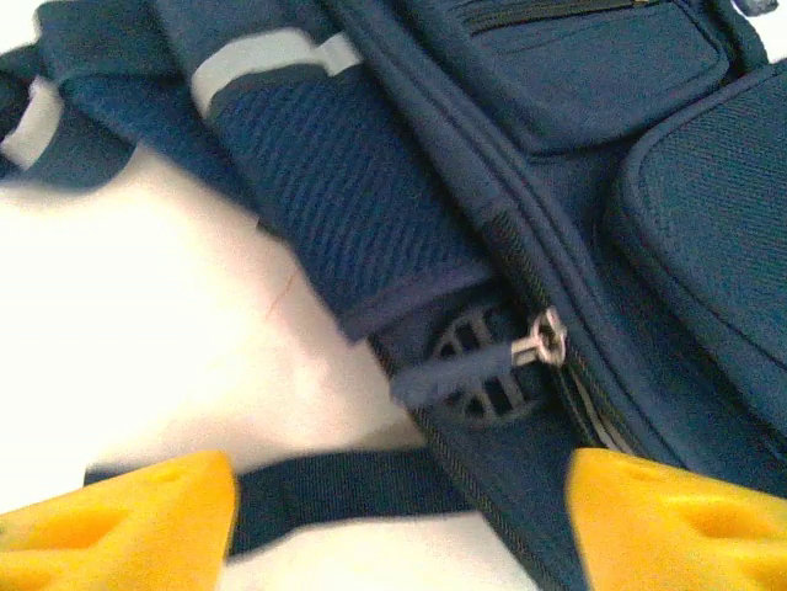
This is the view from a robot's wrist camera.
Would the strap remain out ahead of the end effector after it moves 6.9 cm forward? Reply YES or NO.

NO.

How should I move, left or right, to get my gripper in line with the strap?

Left.

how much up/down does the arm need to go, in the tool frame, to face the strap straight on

5.6 cm down.

